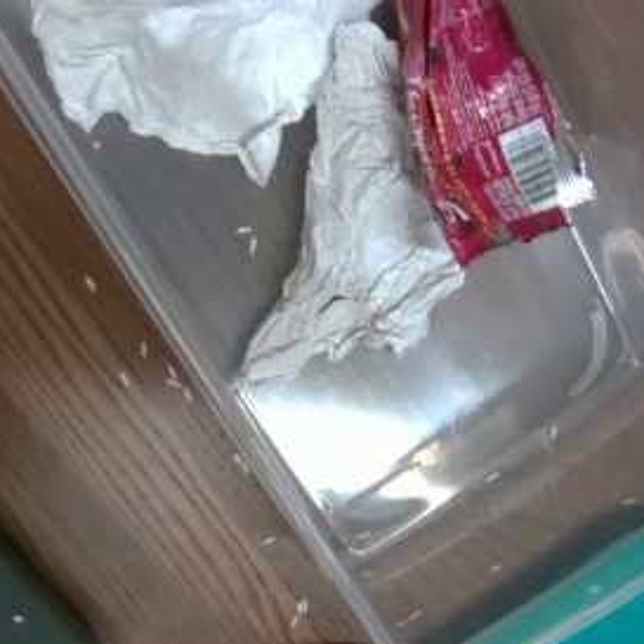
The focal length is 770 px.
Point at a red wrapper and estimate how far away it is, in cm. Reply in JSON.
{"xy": [484, 116], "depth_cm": 28.3}
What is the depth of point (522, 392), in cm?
34.3
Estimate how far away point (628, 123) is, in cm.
27.5
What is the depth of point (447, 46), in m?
0.28
